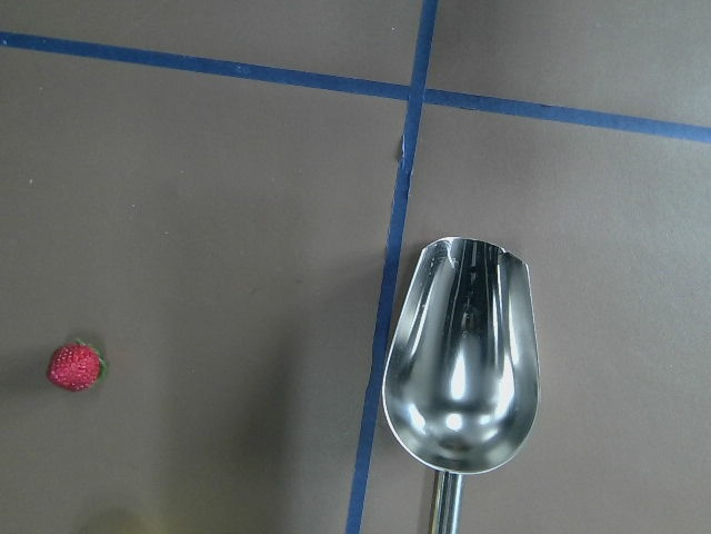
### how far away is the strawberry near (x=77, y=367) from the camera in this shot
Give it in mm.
Close to 336 millimeters.

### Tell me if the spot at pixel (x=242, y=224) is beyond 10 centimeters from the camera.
yes

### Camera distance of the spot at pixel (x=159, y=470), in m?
Approximately 0.359 meters.

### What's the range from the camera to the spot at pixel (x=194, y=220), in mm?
Close to 353 millimeters.

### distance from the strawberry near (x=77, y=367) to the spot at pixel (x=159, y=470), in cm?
They're about 9.2 centimeters apart.

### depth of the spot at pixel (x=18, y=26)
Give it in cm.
It's roughly 35.0 centimeters from the lens.

